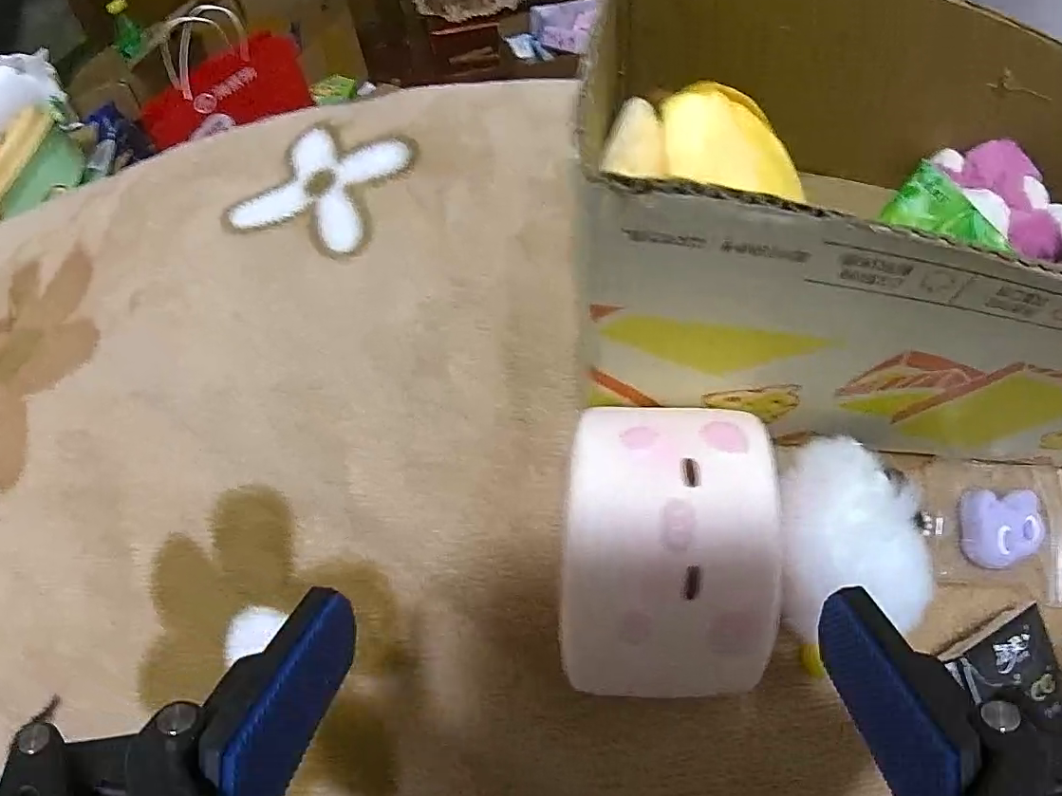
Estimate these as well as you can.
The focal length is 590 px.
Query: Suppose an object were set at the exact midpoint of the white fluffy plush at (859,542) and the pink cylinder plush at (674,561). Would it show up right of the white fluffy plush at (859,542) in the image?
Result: No
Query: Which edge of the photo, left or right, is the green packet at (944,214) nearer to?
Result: Right
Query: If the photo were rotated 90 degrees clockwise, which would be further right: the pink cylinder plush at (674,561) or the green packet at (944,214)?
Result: The green packet
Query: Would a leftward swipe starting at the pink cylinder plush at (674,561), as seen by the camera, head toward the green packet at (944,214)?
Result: No
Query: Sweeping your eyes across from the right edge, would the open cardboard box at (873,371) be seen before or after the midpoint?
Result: Before
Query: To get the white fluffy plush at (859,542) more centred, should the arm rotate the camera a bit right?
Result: Yes
